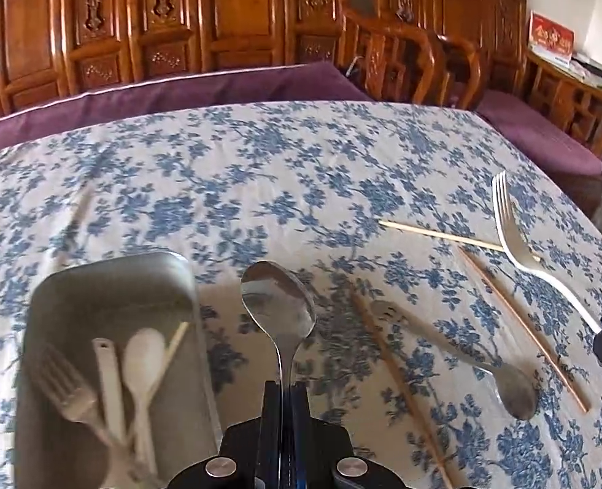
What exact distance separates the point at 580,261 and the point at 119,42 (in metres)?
1.25

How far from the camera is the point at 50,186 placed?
15.86 inches

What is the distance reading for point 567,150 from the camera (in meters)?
0.91

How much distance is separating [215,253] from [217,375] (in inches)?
4.79

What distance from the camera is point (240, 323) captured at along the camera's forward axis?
0.28 metres

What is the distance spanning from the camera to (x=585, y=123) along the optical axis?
1037 millimetres

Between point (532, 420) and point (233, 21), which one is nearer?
point (532, 420)

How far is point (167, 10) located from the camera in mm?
958

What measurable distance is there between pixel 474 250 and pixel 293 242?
0.622ft

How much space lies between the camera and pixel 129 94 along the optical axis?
0.92 m

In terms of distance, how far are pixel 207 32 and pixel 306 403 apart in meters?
1.20

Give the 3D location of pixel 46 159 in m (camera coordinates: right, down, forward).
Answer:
(-0.368, -0.139, 0.454)

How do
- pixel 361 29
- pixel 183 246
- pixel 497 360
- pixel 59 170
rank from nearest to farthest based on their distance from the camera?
pixel 497 360, pixel 183 246, pixel 59 170, pixel 361 29

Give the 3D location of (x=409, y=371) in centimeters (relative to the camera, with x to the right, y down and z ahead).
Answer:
(8.0, 9.1, 25.7)

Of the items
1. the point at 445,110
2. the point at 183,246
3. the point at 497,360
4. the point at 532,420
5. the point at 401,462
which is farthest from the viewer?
the point at 445,110

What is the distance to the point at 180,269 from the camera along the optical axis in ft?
0.82

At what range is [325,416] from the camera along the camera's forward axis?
22.8 cm

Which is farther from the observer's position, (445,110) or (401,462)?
(445,110)

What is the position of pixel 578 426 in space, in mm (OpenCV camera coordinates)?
(235, 139, 223)

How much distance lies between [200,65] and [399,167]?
2.892ft

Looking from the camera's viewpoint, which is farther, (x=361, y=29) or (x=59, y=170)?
(x=361, y=29)

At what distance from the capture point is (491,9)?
3.786ft

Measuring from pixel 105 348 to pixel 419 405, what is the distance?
0.728 ft
